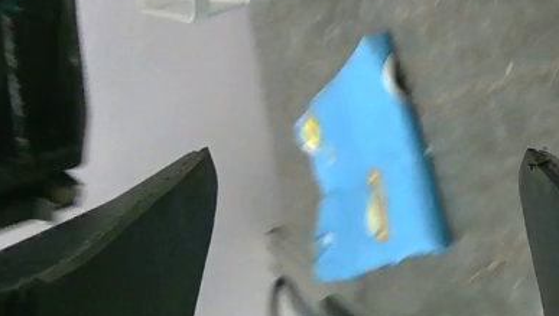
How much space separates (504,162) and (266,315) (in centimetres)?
60.5

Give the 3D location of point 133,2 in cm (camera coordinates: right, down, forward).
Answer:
(-16.9, -18.5, 75.6)

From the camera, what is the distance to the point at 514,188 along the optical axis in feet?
1.01

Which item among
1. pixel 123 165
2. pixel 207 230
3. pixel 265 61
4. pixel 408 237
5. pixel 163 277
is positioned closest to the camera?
pixel 163 277

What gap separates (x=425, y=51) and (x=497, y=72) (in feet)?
0.23

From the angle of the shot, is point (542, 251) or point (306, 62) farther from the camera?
point (306, 62)

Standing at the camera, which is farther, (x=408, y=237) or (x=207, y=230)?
(x=408, y=237)

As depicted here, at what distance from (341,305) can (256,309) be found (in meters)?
0.27

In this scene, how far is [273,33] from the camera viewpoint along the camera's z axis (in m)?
0.64

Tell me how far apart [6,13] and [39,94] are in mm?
30

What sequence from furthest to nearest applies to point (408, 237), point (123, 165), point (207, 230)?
point (123, 165), point (408, 237), point (207, 230)

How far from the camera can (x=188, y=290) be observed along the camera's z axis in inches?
5.22

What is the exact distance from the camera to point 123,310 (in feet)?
0.33

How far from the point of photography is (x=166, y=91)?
78.2cm

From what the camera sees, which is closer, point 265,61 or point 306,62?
point 306,62

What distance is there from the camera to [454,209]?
1.212 feet

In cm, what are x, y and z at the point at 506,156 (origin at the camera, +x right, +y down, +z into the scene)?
(11.6, 0.0, 30.8)

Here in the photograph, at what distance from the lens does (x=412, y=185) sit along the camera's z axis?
0.39 m

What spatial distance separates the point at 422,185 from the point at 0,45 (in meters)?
0.25

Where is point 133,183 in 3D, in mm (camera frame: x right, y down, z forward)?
(-169, 29, 787)

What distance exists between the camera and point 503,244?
328 millimetres

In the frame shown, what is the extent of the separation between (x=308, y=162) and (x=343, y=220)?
133 mm

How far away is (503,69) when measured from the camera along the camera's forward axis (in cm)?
29.3
